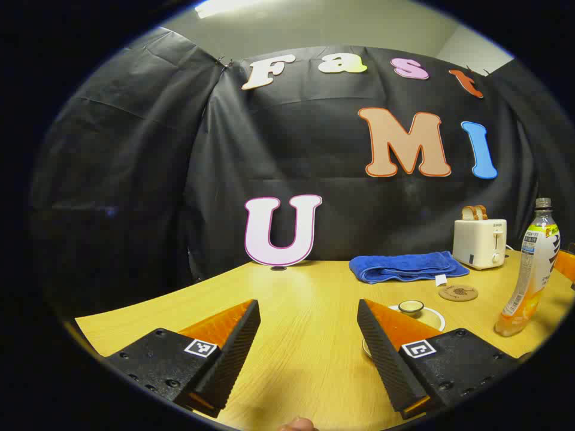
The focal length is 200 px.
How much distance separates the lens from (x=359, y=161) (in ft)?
2.03

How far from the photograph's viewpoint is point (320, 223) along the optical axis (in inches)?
27.17

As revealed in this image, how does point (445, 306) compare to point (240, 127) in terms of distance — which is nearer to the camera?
point (445, 306)

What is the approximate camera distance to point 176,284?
2.099ft

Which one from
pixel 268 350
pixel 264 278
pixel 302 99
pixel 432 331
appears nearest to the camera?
pixel 432 331

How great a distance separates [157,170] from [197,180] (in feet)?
0.56

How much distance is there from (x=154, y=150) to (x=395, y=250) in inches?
39.19

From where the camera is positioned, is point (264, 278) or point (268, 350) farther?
point (264, 278)

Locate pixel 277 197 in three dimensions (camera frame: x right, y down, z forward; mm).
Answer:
(-38, -79, 723)

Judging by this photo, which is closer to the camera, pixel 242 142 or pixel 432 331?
pixel 432 331

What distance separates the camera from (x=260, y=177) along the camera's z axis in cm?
73.0

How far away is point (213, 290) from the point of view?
39.5cm

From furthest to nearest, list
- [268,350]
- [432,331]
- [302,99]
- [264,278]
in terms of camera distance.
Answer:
[302,99]
[264,278]
[268,350]
[432,331]

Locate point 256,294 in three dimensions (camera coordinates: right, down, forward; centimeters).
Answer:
(-7.2, 19.4, 38.5)

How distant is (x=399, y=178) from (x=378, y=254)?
32.7cm

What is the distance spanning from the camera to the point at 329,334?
0.700 feet

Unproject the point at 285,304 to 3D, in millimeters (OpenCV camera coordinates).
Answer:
(-8, 191, 330)

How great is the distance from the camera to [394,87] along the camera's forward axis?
537 millimetres

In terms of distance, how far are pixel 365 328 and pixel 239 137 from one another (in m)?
0.80

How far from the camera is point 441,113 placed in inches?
19.16

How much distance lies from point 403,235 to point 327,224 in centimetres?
28.8

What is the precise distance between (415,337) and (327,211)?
0.62m

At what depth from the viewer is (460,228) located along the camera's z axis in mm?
450
